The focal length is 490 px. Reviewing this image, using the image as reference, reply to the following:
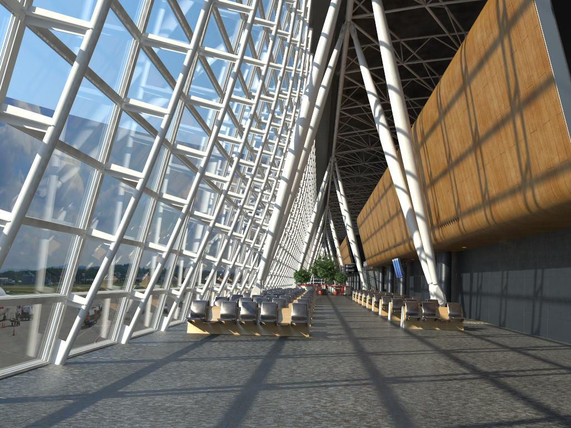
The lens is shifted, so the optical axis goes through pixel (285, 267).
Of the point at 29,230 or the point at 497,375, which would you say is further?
the point at 497,375

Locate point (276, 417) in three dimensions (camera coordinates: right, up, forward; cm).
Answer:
(-10, -160, 522)

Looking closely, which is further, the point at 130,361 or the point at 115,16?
the point at 130,361

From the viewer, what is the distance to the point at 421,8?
28.4 m

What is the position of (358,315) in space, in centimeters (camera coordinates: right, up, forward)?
(320, -211, 2147)

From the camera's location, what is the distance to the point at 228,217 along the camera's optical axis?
18.8 meters

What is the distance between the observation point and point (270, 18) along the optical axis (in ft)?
54.5

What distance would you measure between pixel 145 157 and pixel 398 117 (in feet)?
40.6

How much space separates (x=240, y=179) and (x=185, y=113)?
7.63m

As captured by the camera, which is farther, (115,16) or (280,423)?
(115,16)

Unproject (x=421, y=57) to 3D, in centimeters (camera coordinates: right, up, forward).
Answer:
(964, 1488, 3477)

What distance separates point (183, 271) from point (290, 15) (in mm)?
11513

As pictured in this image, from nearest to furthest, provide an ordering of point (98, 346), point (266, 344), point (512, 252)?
point (98, 346) → point (266, 344) → point (512, 252)

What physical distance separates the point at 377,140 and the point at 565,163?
47789 mm

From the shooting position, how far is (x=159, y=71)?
9266 mm

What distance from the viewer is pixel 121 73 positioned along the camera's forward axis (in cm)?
794

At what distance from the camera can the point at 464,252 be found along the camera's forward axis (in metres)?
22.3

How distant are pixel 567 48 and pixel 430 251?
27.9 feet

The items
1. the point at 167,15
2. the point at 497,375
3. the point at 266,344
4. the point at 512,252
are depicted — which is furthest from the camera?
the point at 512,252

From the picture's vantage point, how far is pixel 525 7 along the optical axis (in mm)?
9448

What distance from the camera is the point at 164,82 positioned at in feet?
31.7

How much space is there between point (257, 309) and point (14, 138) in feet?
26.9

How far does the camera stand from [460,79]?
44.4 feet
